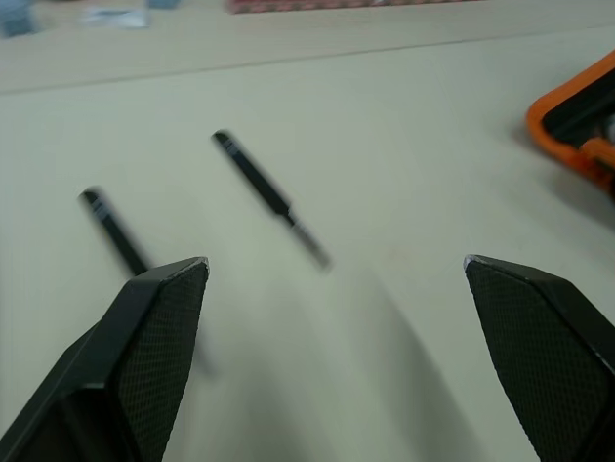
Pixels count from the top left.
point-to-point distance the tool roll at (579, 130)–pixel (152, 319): 0.242 meters
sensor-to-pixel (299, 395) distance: 0.121 meters
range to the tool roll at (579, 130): 0.213 meters
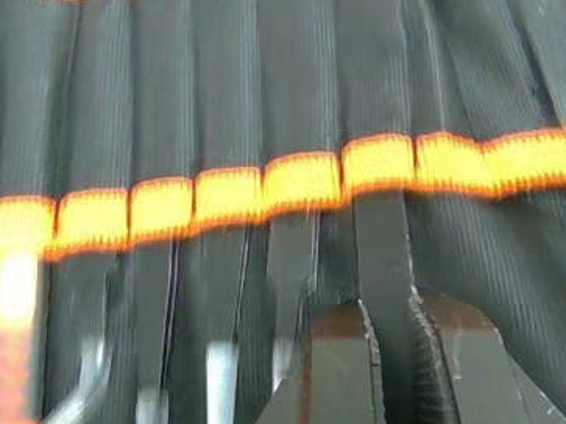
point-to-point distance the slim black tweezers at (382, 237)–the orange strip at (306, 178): 0.022 meters
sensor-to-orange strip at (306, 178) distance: 0.120 meters
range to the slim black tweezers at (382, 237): 0.106 meters
